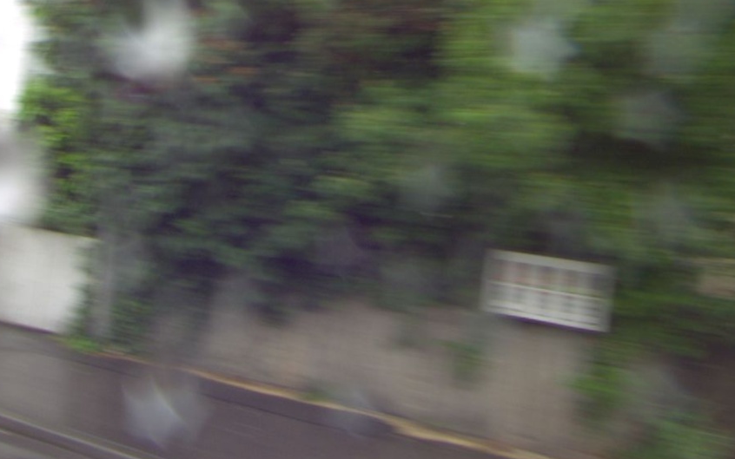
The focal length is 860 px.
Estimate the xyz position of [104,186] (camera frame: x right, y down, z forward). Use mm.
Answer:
(-2247, -359, 7092)

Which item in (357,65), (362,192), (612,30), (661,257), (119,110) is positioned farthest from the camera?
(119,110)

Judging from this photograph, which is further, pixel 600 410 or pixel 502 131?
pixel 600 410

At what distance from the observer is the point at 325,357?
7.16m

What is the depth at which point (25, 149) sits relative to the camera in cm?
976

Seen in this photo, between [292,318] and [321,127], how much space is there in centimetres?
159

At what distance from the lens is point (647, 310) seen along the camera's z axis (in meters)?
6.17

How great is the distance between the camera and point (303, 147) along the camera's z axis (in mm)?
6717

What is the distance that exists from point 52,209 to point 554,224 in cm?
470

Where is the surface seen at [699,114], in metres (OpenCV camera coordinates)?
(1.86, -0.64, 5.38)

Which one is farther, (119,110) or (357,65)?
(119,110)

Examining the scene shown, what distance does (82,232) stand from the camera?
8362 millimetres

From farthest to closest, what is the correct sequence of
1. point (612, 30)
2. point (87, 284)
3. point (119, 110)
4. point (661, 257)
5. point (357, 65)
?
point (87, 284) → point (119, 110) → point (357, 65) → point (661, 257) → point (612, 30)

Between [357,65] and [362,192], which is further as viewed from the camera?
[357,65]

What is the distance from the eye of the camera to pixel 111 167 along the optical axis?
773 centimetres

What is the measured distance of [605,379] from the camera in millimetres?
6339

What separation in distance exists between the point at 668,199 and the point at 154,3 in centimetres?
478

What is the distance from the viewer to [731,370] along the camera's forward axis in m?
6.19

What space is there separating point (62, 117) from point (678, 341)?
22.2 feet

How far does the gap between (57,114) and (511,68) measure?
6.41 metres

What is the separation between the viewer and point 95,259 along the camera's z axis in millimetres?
7981

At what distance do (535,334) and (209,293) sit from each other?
275 cm

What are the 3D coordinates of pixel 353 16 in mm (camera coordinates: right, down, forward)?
(-109, -1350, 5713)
